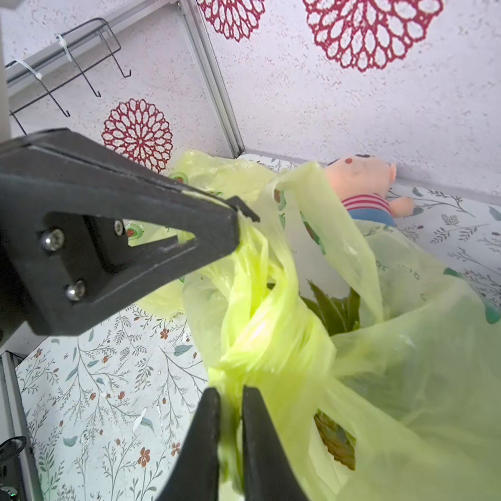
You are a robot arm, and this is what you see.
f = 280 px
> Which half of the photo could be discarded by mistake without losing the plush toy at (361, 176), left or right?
left
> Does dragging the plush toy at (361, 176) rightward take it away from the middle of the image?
yes
